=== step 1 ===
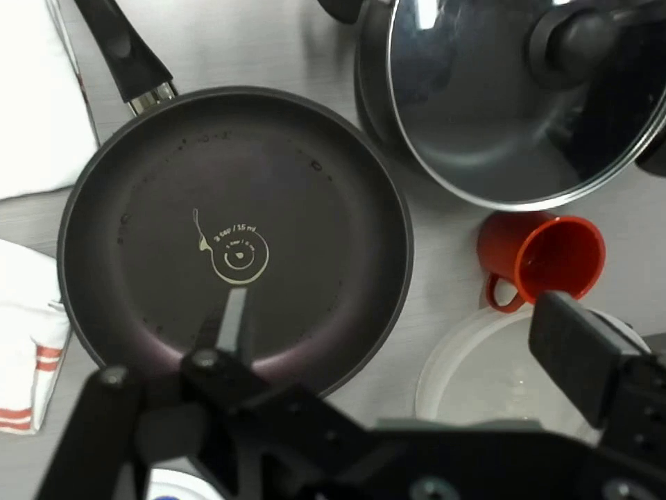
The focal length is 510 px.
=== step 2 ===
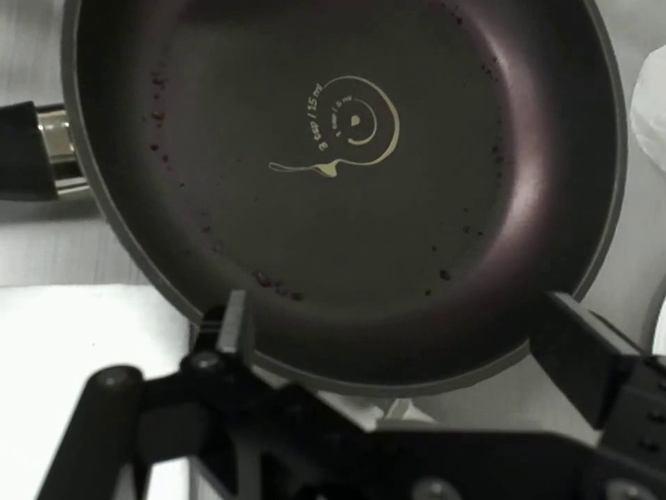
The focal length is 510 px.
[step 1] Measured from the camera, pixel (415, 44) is 0.406 metres away.
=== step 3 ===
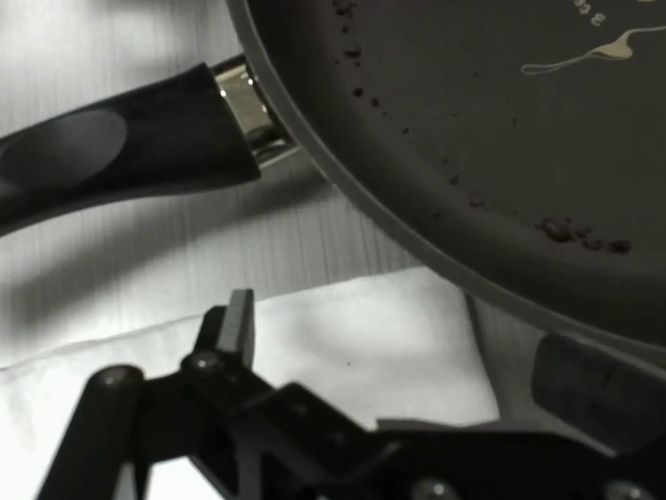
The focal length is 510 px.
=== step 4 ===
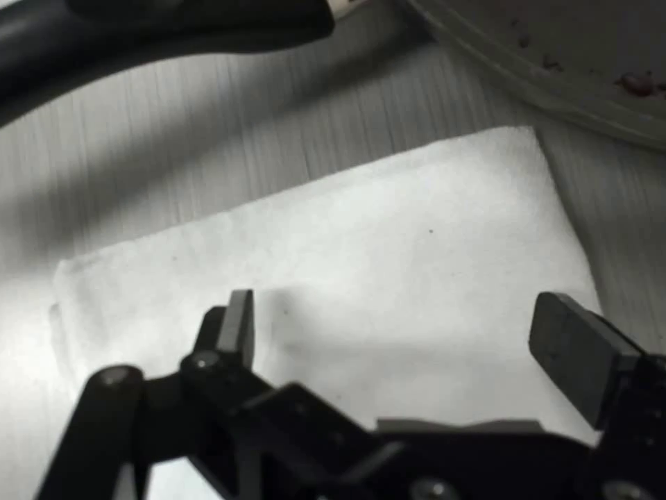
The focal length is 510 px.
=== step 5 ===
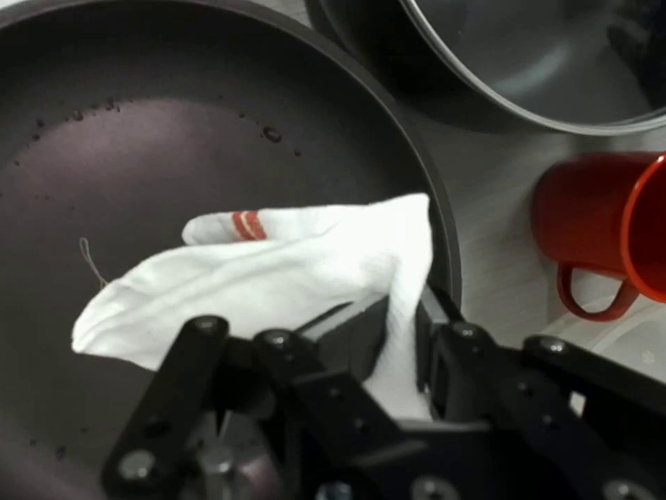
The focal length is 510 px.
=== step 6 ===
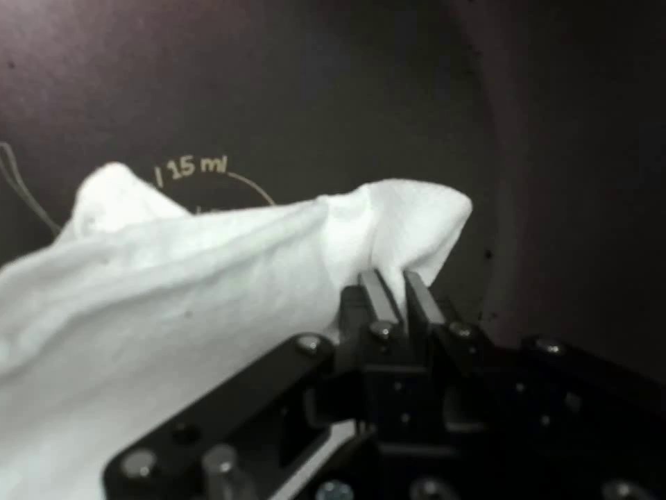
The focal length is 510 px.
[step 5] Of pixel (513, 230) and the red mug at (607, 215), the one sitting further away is pixel (513, 230).
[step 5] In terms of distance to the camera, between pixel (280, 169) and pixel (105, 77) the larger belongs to pixel (280, 169).
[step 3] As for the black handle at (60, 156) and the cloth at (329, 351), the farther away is the cloth.
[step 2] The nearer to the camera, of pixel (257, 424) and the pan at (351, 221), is pixel (257, 424).
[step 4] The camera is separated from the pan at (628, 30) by 0.194 metres.
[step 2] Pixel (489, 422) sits 0.331 metres from the camera.
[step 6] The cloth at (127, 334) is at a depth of 0.151 metres.
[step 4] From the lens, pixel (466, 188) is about 0.186 metres away.
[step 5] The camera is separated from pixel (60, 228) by 0.271 metres.
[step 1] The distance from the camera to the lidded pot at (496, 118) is 0.475 metres.
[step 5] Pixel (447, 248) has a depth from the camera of 0.258 metres.
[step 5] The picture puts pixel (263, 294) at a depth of 0.176 metres.
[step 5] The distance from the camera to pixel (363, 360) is 0.118 metres.
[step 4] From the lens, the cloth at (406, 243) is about 0.188 metres away.
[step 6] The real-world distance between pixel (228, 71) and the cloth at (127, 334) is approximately 0.085 metres.
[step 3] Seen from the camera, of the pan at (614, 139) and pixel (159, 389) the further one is the pan at (614, 139).
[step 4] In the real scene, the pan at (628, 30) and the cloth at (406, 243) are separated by 0.111 metres, point to point.
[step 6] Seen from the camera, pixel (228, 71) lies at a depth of 0.150 metres.
